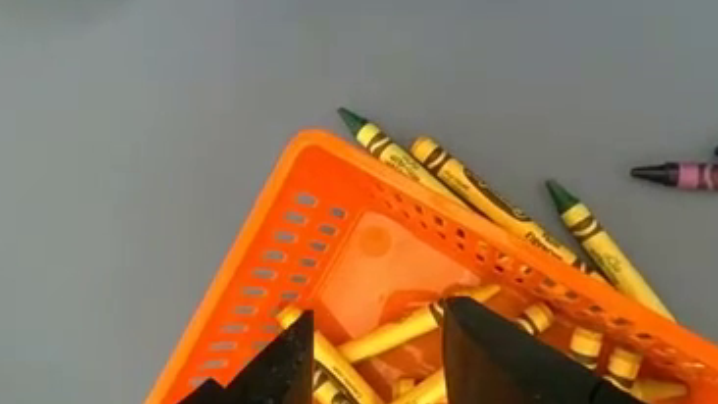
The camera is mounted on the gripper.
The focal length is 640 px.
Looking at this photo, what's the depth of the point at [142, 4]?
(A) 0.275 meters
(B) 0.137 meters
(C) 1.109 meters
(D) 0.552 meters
A
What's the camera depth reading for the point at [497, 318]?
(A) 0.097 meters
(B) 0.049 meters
A
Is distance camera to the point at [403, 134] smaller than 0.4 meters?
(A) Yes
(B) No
A
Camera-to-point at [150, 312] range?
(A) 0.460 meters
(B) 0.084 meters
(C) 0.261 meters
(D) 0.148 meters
C
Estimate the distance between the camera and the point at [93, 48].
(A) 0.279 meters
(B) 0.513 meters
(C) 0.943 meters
A
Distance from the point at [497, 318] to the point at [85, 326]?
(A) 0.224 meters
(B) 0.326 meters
A
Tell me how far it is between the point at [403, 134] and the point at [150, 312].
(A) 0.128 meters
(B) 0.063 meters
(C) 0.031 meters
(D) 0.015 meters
A
